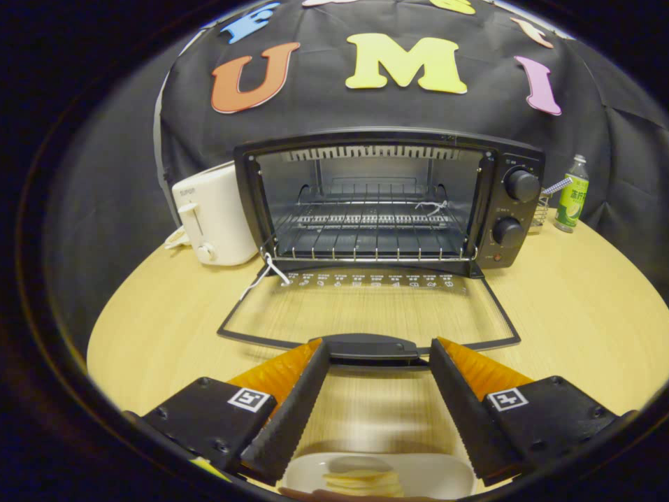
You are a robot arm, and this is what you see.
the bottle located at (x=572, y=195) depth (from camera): 258 mm.
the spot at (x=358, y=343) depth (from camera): 147 mm.
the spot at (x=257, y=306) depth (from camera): 254 mm.
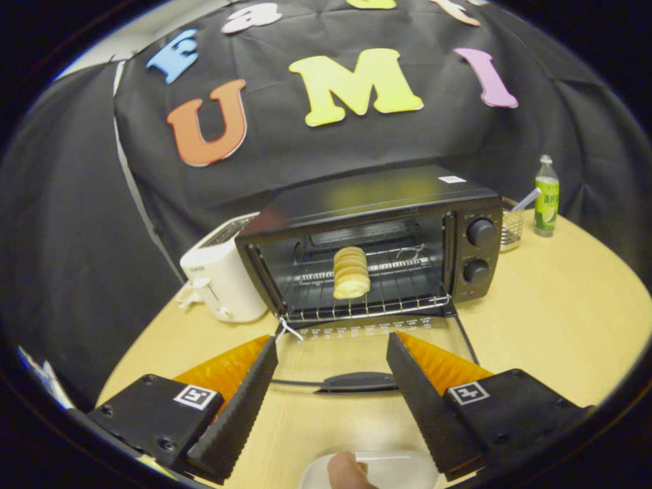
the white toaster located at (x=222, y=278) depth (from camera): 327 mm.
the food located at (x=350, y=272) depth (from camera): 291 mm.
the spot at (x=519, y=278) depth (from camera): 289 mm.
